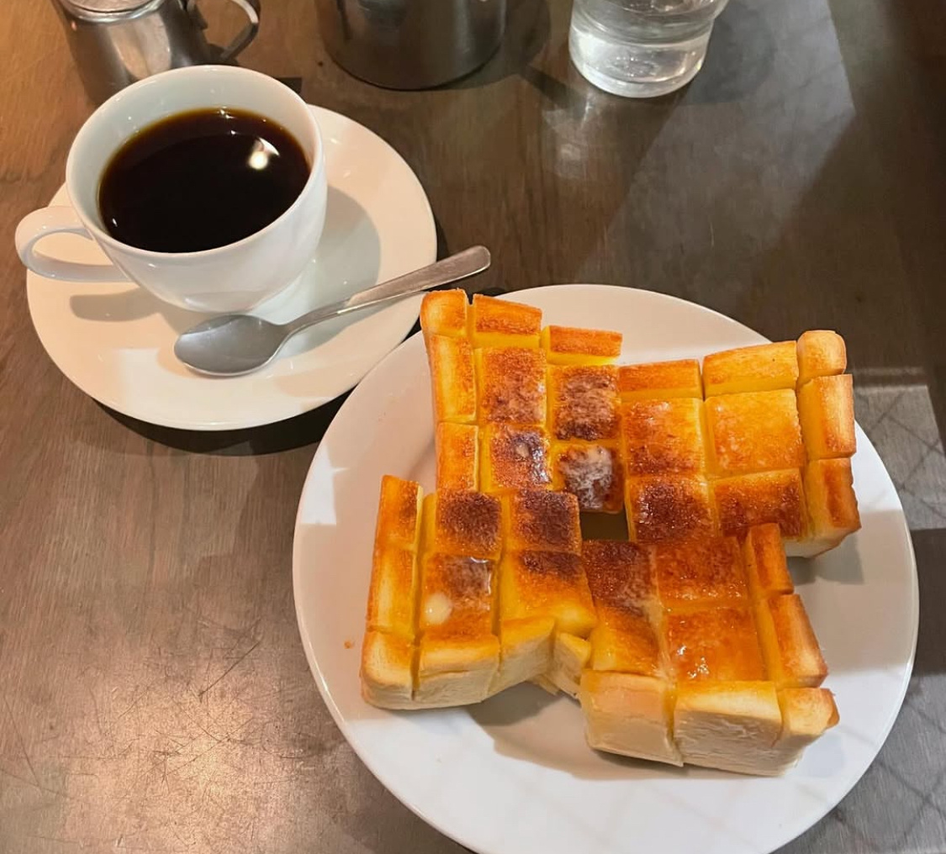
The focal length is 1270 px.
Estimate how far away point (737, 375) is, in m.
0.433
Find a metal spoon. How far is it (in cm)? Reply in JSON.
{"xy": [265, 337], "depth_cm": 46.1}
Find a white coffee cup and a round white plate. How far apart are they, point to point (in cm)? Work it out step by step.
White coffee cup: pixel (187, 270), depth ≈ 42.7 cm
Round white plate: pixel (310, 362), depth ≈ 46.0 cm
Gap across the image ≈ 4.8 cm
Depth gap = 46.0 - 42.7 = 3.3 cm
Distance = sqrt(gap across the image^2 + depth gap^2) = sqrt(4.8^2 + 3.3^2) = 5.8 cm
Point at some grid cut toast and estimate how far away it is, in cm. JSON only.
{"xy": [644, 427], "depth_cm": 42.7}
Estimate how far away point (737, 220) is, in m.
0.534
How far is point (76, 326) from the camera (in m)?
0.466
